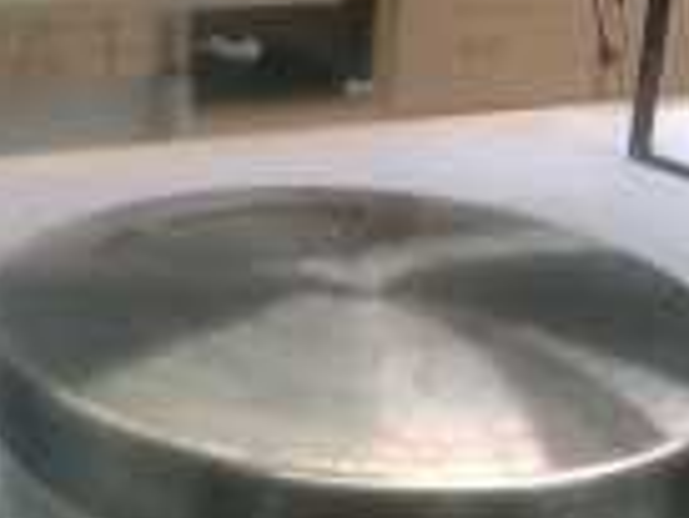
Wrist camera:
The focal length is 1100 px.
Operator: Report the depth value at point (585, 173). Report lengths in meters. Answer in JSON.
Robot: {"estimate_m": 0.480}
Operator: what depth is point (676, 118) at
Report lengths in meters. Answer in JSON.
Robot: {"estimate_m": 0.588}
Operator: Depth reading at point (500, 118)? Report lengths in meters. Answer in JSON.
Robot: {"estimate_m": 0.566}
